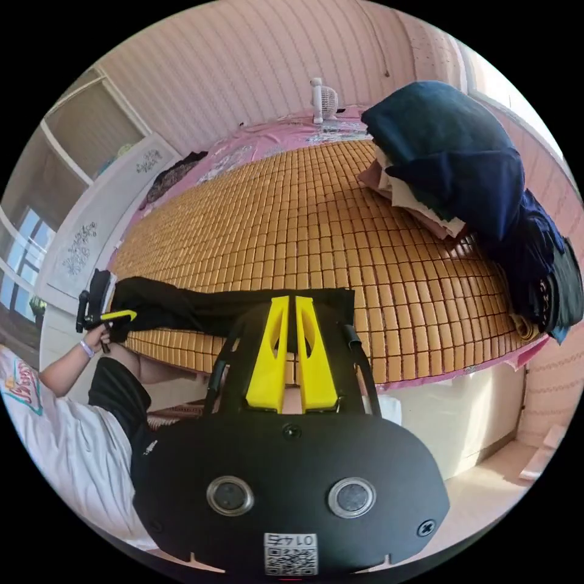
**Question:** Which one is more distant from the lens: point (399, 241) or point (415, 360)?
**Answer:** Point (399, 241).

**Question:** I want to know how far point (430, 257) is from point (213, 327).
**Answer:** 388 millimeters.

**Question:** I want the depth gap: how far behind point (213, 327) is point (152, 263)?
**Answer:** 167 millimeters.

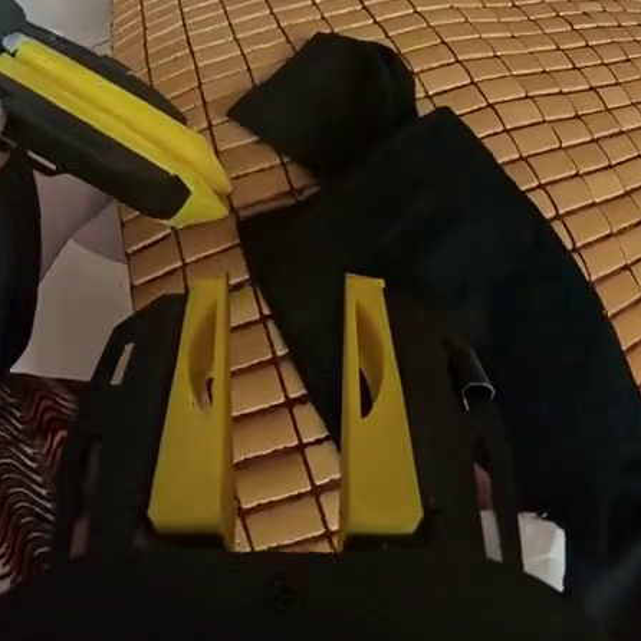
**Question:** Which one is more distant from the lens: point (574, 408) or point (460, 611)?
**Answer:** Point (574, 408).

**Question:** I want to know how far point (358, 220) is from point (600, 485).
**Answer:** 179 millimeters.

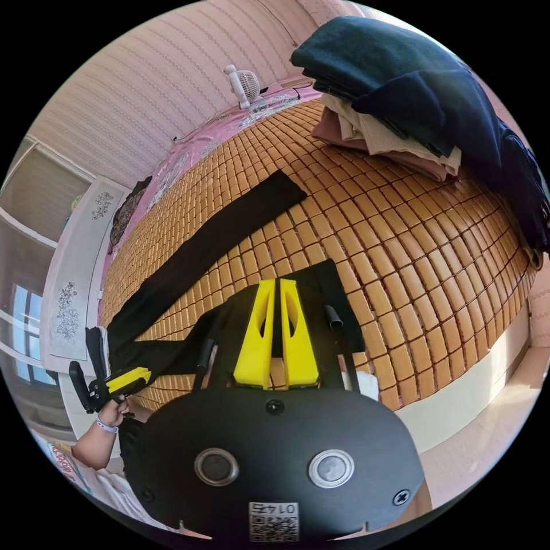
**Question:** Which one is more distant from the lens: point (399, 369) or point (184, 172)?
**Answer:** Point (184, 172).

**Question:** I want to know how far point (157, 376) is from point (334, 166).
**Answer:** 489 millimeters.

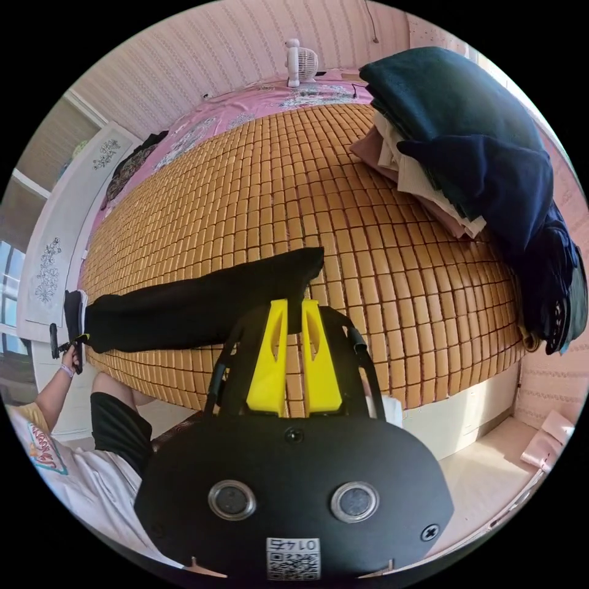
**Question:** Which one is more distant from the lens: point (394, 384) or point (319, 187)?
**Answer:** Point (319, 187).

**Question:** I want to know how far point (248, 287) is from point (382, 156).
**Answer:** 277 millimeters.

